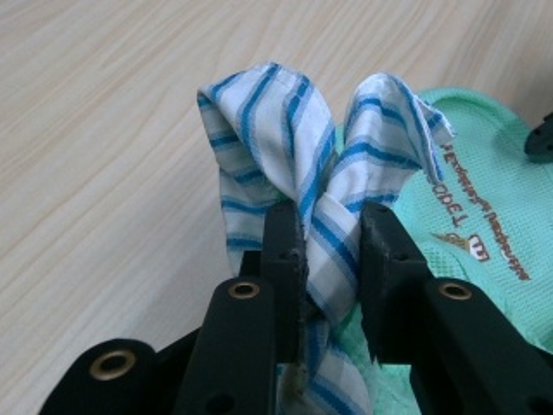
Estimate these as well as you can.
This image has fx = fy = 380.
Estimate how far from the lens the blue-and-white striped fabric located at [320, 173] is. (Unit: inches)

4.2 inches.

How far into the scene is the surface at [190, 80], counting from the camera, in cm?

25.3 centimetres.

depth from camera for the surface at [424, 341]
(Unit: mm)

69 millimetres.

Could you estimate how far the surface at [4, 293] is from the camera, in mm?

194 millimetres.

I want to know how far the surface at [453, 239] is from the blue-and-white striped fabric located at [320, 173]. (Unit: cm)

13.7 centimetres.

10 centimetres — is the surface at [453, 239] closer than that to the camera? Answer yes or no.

No.

